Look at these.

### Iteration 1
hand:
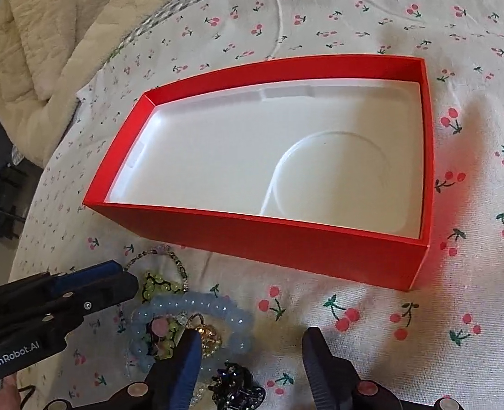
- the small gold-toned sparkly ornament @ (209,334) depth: 0.14 metres
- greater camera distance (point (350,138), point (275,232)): Point (350,138)

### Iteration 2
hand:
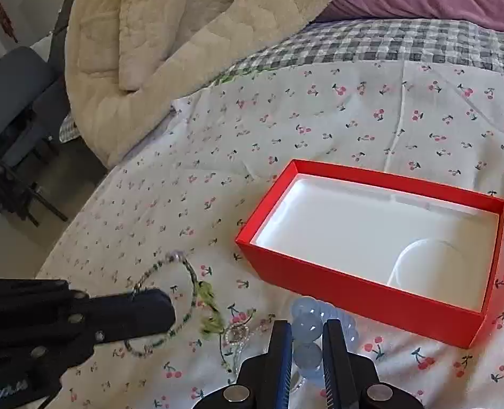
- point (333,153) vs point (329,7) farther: Point (329,7)
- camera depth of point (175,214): 0.39 metres
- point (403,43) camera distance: 0.39 metres
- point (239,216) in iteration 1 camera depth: 0.10 metres
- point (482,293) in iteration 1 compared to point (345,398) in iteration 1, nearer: Point (345,398) in iteration 1
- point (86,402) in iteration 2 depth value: 0.26 metres
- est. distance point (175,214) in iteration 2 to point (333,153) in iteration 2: 0.19 metres
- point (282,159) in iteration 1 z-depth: 0.13 metres
